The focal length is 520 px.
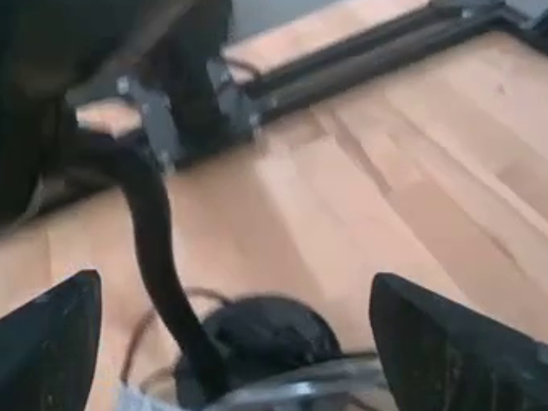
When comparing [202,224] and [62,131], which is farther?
[202,224]

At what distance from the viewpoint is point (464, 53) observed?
0.64 metres

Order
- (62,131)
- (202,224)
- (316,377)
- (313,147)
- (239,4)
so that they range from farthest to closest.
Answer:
1. (239,4)
2. (313,147)
3. (202,224)
4. (316,377)
5. (62,131)

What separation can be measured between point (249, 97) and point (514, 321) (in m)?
0.37

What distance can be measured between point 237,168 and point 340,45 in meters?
0.22

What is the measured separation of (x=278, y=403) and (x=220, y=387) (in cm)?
5.0

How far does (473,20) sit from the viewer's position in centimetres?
65.7

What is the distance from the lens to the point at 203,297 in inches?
18.37

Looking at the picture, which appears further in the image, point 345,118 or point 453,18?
point 453,18

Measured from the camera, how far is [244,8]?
8.690 ft

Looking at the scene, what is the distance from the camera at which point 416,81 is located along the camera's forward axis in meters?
0.62

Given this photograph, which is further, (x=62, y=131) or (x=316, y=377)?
(x=316, y=377)

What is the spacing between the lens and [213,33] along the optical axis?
1.675 ft

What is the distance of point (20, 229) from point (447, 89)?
0.50 m

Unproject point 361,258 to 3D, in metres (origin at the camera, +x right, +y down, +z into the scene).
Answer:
(0.073, 0.046, 0.469)

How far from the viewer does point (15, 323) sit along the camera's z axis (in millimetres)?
75

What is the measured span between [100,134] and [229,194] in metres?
0.33

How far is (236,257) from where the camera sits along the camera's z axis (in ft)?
1.62

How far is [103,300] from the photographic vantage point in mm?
483

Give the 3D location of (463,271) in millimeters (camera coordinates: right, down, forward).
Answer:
(148, 53, 445)

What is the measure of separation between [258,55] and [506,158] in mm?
346

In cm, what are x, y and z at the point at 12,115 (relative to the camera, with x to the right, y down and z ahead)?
(-9.1, -3.2, 17.1)

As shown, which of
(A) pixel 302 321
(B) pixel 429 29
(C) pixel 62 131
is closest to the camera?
(C) pixel 62 131
